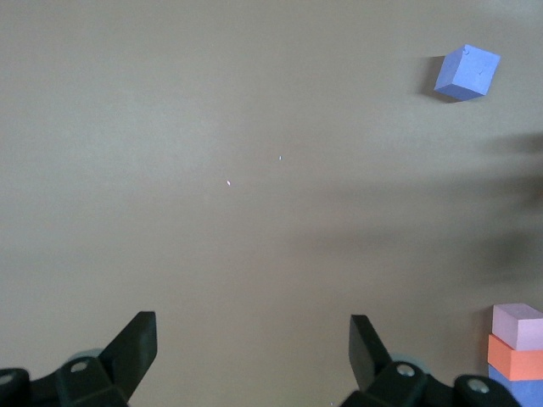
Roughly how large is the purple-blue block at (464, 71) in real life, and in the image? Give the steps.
Actual span: about 8.1 cm
Opposite edges: (442, 64), (490, 81)
Span in the image = sqrt((490 - 442)^2 + (81 - 64)^2) = 51 px
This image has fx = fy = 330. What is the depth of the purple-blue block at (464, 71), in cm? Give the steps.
Depth = focal length * actual span / span in the image = 330 * 8.1 / 51 = 52.4 cm
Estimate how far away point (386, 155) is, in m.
0.583
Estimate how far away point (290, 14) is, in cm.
54.5
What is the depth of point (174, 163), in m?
0.574
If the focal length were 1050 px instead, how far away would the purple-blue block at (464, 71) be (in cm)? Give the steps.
Depth = focal length * actual span / span in the image = 1050 * 8.1 / 51 = 166.8 cm
